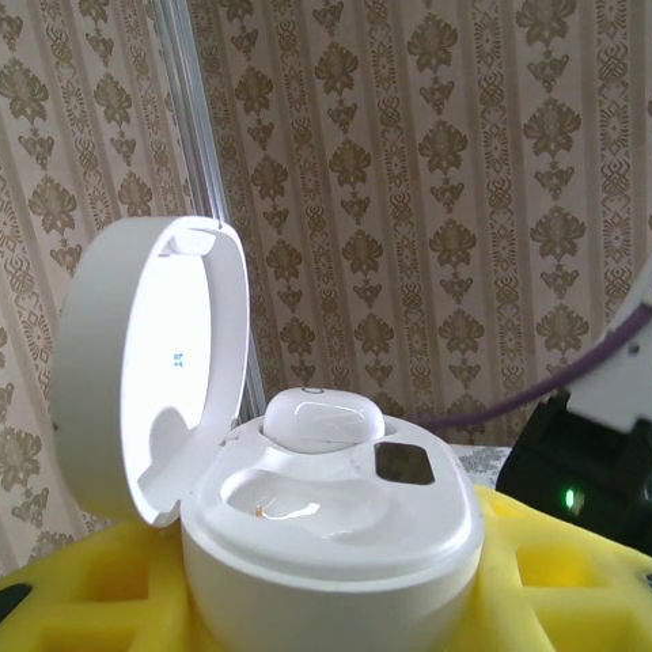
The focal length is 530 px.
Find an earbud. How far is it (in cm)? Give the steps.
Position in the image: (309, 420)
Edge pixels: (264, 421), (383, 421)
Size in the image = 383 - 264 = 119 px
Actual size ≈ 2.0 cm
Distance = focal length * actual size / size in the image = 530 * 2.0 / 119 = 8.9 cm
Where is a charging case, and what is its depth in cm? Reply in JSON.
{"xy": [347, 549], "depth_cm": 5.6}
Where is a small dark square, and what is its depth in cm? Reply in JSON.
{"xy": [401, 462], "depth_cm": 8.0}
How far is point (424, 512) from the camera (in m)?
0.065
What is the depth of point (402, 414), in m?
0.879
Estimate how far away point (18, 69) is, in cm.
61.9
